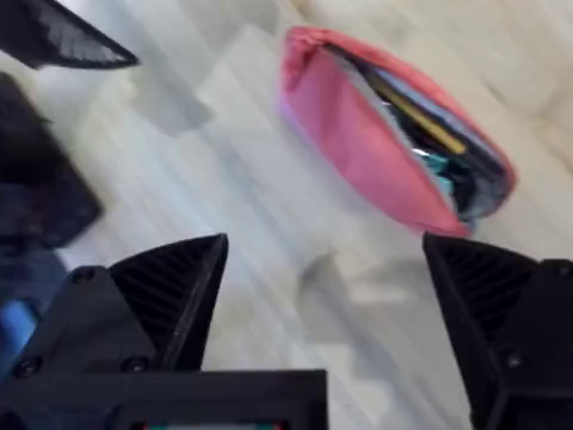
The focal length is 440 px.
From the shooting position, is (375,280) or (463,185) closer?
(463,185)

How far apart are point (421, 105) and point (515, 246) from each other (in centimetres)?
15.8

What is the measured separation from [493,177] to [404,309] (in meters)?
0.14

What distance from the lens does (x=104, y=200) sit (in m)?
0.48

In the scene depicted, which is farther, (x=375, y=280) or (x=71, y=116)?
(x=71, y=116)

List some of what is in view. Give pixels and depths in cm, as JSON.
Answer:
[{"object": "yellow pen", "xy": [417, 118], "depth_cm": 35.9}]

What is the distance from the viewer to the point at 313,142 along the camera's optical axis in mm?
426

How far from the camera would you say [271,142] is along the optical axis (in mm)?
437

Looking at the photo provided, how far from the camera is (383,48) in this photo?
41.5cm

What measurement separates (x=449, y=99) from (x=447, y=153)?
0.166ft

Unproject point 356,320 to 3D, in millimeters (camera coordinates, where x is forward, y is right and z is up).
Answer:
(408, 66, -99)

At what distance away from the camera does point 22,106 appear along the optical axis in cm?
49.8

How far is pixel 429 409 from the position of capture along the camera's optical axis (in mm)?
387

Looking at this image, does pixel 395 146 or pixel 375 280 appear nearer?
pixel 395 146

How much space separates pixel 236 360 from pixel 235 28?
0.34 meters

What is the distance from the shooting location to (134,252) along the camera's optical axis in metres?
0.47

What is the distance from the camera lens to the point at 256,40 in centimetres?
44.6

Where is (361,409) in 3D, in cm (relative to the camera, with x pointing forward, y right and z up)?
(40.2, 6.9, -18.0)
